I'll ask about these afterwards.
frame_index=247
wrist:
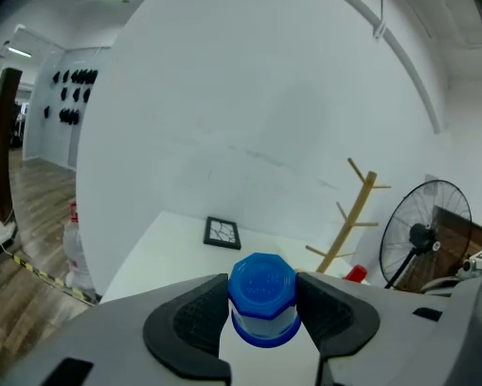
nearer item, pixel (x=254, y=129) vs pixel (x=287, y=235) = Pixel (x=254, y=129).
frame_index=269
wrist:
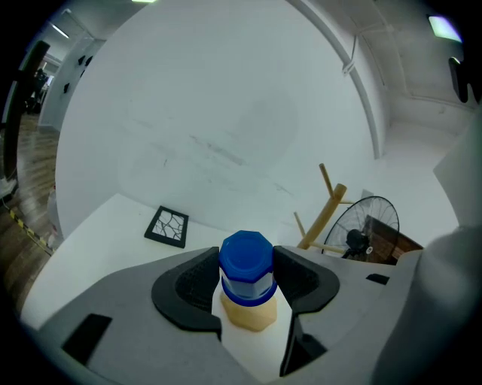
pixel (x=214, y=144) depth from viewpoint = 36 centimetres.
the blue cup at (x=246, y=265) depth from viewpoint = 8 centimetres.
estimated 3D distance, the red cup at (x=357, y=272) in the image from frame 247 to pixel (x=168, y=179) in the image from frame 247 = 72 centimetres.
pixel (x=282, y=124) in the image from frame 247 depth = 48 centimetres.
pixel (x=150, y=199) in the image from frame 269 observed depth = 33 centimetres.
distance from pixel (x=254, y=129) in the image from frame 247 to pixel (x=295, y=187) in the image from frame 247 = 27 centimetres.
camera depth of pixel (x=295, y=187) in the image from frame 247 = 55 centimetres.
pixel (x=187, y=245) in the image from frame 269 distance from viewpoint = 30 centimetres.
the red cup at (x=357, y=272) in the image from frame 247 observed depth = 34 centimetres.
